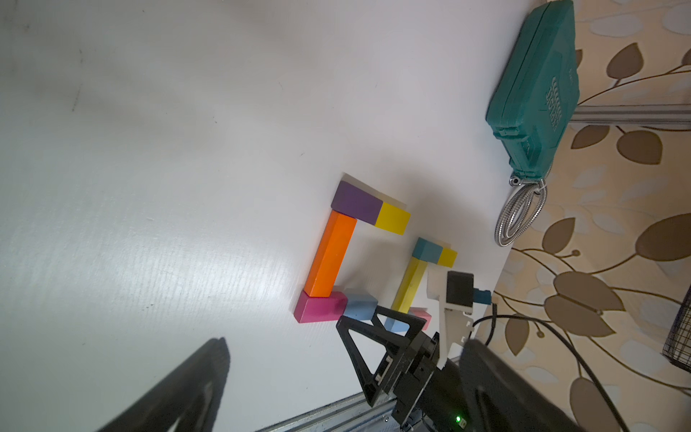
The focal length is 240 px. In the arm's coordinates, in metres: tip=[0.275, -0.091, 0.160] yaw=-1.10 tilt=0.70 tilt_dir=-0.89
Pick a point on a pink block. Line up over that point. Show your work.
Pink block: at (315, 309)
Where the gripper would land: (233, 233)
Gap right in the picture ≈ 0.067 m
Gap up in the picture ≈ -0.098 m
Picture right, in the arm's axes = (cos(yaw), sin(yaw)) = (cos(-1.10), sin(-1.10)) = (0.454, -0.891)
Picture up, in the arm's axes = (-sin(yaw), cos(yaw)) = (0.891, 0.454)
Move = gap right * picture right + gap up * picture up = 0.067 * (0.454, -0.891) + (-0.098) * (0.891, 0.454) = (-0.057, -0.104) m
Target = tip + move = (0.275, -0.091) + (-0.057, -0.104) = (0.218, -0.195) m
Distance to move = sqrt((-0.057)^2 + (-0.104)^2) = 0.119 m
Lined up already (within 0.02 m)? 0.119 >= 0.02, so no
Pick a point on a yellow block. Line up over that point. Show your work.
Yellow block: at (392, 221)
Where the gripper would land: (233, 233)
Gap right in the picture ≈ 0.179 m
Gap up in the picture ≈ -0.026 m, after correcting for the viewing angle (in raw pixels, the point is above the landing spot)
Picture right, in the arm's axes = (cos(yaw), sin(yaw)) = (cos(-1.10), sin(-1.10)) = (0.454, -0.891)
Picture up, in the arm's axes = (-sin(yaw), cos(yaw)) = (0.891, 0.454)
Move = gap right * picture right + gap up * picture up = 0.179 * (0.454, -0.891) + (-0.026) * (0.891, 0.454) = (0.058, -0.171) m
Target = tip + move = (0.275, -0.091) + (0.058, -0.171) = (0.333, -0.262) m
Distance to move = sqrt(0.058^2 + (-0.171)^2) = 0.181 m
Lined up already (within 0.02 m)? 0.181 >= 0.02, so no
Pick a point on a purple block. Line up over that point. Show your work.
Purple block: at (353, 203)
Where the gripper would land: (233, 233)
Gap right in the picture ≈ 0.116 m
Gap up in the picture ≈ 0.007 m
Picture right, in the arm's axes = (cos(yaw), sin(yaw)) = (cos(-1.10), sin(-1.10)) = (0.454, -0.891)
Picture up, in the arm's axes = (-sin(yaw), cos(yaw)) = (0.891, 0.454)
Move = gap right * picture right + gap up * picture up = 0.116 * (0.454, -0.891) + 0.007 * (0.891, 0.454) = (0.059, -0.100) m
Target = tip + move = (0.275, -0.091) + (0.059, -0.100) = (0.334, -0.191) m
Distance to move = sqrt(0.059^2 + (-0.100)^2) = 0.116 m
Lined up already (within 0.02 m)? 0.116 >= 0.02, so no
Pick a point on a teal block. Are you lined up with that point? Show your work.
Teal block: at (428, 251)
Where the gripper would land: (233, 233)
Gap right in the picture ≈ 0.270 m
Gap up in the picture ≈ -0.094 m
Picture right, in the arm's axes = (cos(yaw), sin(yaw)) = (cos(-1.10), sin(-1.10)) = (0.454, -0.891)
Picture up, in the arm's axes = (-sin(yaw), cos(yaw)) = (0.891, 0.454)
Move = gap right * picture right + gap up * picture up = 0.270 * (0.454, -0.891) + (-0.094) * (0.891, 0.454) = (0.039, -0.283) m
Target = tip + move = (0.275, -0.091) + (0.039, -0.283) = (0.314, -0.374) m
Distance to move = sqrt(0.039^2 + (-0.283)^2) = 0.286 m
Lined up (within 0.02 m)? 0.286 >= 0.02, so no
